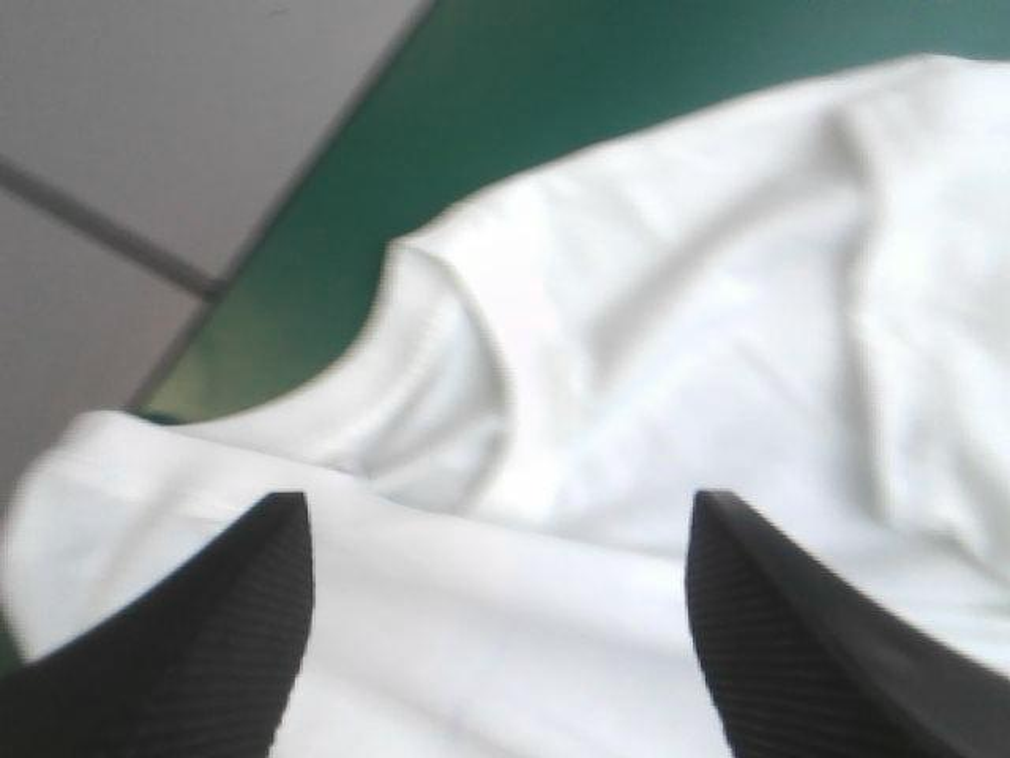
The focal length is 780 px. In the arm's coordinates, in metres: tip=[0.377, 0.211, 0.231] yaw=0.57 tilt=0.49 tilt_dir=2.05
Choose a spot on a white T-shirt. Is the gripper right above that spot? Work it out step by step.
White T-shirt: pixel (742, 296)
Going straight down, the gripper lands at: (483, 481)
Gap right in the image: about 0.101 m
Gap up in the image: about 0.066 m
Image right, in the arm's axes = (cos(yaw), sin(yaw)) = (cos(0.57), sin(0.57)) = (0.842, 0.540)
Image up, in the arm's axes = (-sin(yaw), cos(yaw)) = (-0.540, 0.842)
Move = gap right * image right + gap up * image up = 0.101 * (0.842, 0.540) + 0.066 * (-0.540, 0.842) = (0.049, 0.110) m
Goal = tip + move = (0.377, 0.211) + (0.049, 0.110) = (0.426, 0.321) m
Distance to move = sqrt(0.049^2 + 0.110^2) = 0.120 m
Lined up (within 0.02 m)? 0.120 >= 0.02, so no
